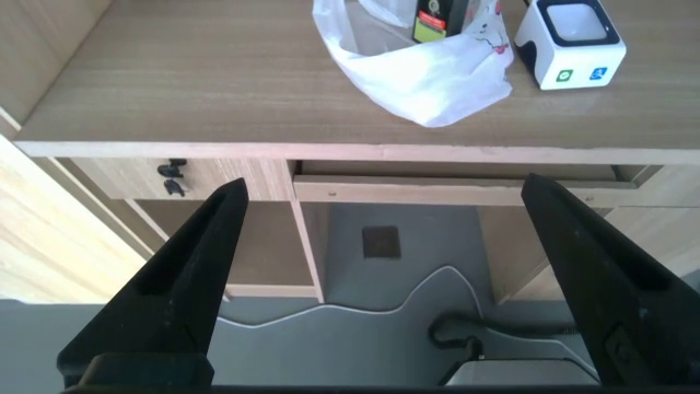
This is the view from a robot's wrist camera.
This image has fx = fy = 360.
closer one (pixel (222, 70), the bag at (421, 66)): The bag at (421, 66).
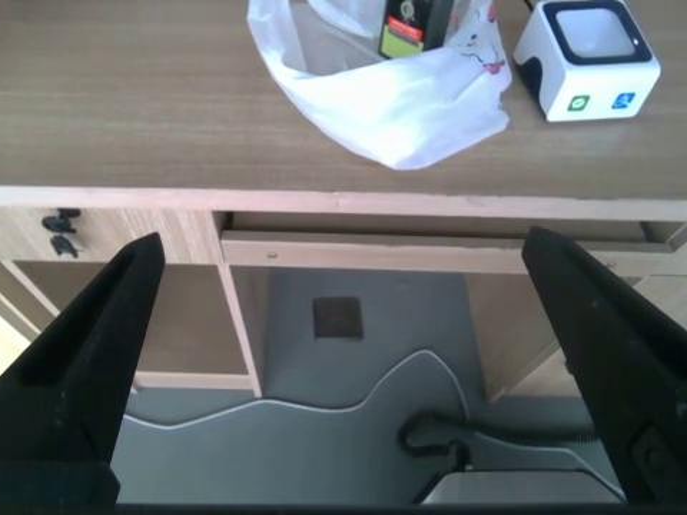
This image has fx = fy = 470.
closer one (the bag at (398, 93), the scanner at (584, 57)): The bag.
